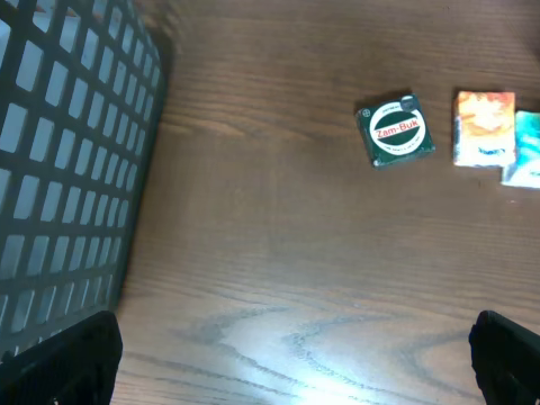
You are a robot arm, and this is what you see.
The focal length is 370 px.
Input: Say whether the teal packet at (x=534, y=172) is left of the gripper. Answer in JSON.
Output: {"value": false}
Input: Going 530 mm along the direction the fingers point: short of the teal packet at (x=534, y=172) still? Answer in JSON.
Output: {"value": false}
